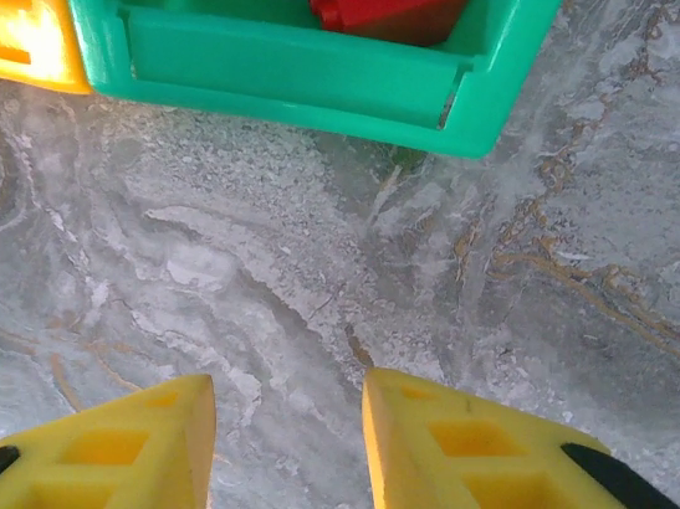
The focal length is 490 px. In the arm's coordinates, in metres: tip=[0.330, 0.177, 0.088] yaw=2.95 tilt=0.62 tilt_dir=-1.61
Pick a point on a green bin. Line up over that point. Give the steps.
Green bin: at (295, 62)
Going straight down, the gripper lands at: (311, 353)
Error right in the image ≈ 0.000 m
Error up in the image ≈ 0.082 m
Image right, in the arm's axes = (cos(yaw), sin(yaw)) = (cos(2.95), sin(2.95)) = (-0.982, 0.190)
Image up, in the arm's axes = (-sin(yaw), cos(yaw)) = (-0.190, -0.982)
Move = error right × image right + error up × image up = 0.000 × (-0.982, 0.190) + 0.082 × (-0.190, -0.982) = (-0.016, -0.081) m
Target = tip + move = (0.330, 0.177) + (-0.016, -0.081) = (0.314, 0.096) m
Length of the move = √((-0.016)² + (-0.081)²) = 0.083 m
Lined up to begin with (within 0.02 m)? 0.083 ≥ 0.02, so no
